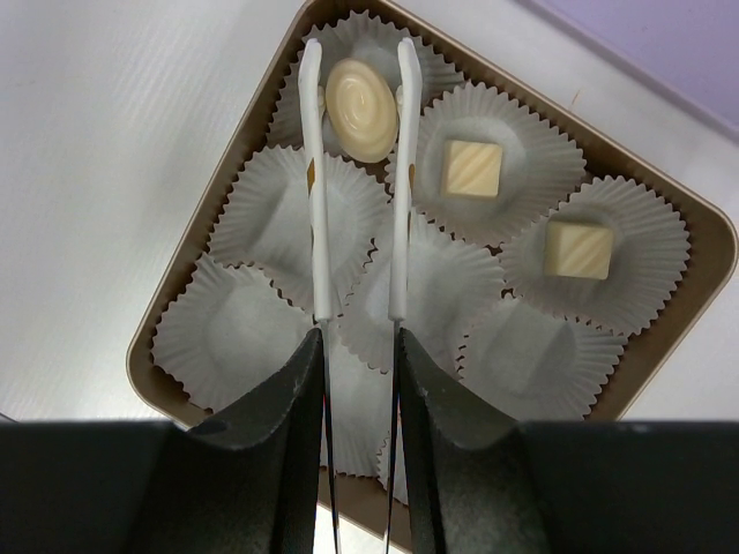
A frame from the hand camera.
How far is the point at 213,135 away from the point at 298,169?
A: 0.108 meters B: 0.053 meters C: 0.026 meters
B
distance camera the point at 226,19
A: 0.806 meters B: 0.214 meters C: 0.110 meters D: 0.415 meters
B
Judging from the image, how far is the point at 295,314 from the point at 452,98?
A: 0.126 meters B: 0.201 meters C: 0.320 meters D: 0.510 meters
A
If you measured straight from the point at 610,292 to the point at 226,19 with a ruler, what would you get?
A: 0.421 meters B: 0.220 meters
B
Is the point at 298,169 more distant from the camera than 0.5 meters?
A: Yes B: No
B
What's the camera depth reading for the point at 295,314?
A: 0.052 meters B: 0.085 meters C: 0.141 meters D: 0.231 meters
D
